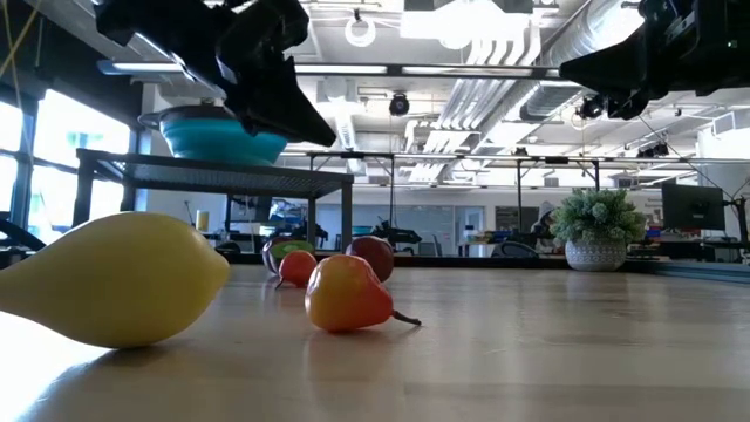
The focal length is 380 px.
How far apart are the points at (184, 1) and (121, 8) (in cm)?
5.2
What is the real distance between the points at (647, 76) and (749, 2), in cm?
12.7
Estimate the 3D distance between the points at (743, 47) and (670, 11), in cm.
7.0
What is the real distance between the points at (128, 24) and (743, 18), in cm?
57.2
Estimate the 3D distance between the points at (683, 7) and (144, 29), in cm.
48.6
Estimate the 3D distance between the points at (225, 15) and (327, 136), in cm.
13.2
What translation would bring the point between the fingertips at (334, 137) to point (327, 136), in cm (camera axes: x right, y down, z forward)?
-0.5, 0.1, -1.0
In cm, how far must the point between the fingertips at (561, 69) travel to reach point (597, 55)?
3.3
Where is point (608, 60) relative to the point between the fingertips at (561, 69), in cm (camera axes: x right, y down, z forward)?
3.6, -0.1, -2.2
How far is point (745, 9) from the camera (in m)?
0.37
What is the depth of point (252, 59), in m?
0.29
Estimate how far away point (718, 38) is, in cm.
29.0
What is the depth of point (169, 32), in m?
0.31
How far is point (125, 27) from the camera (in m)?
0.33
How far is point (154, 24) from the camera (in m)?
0.31
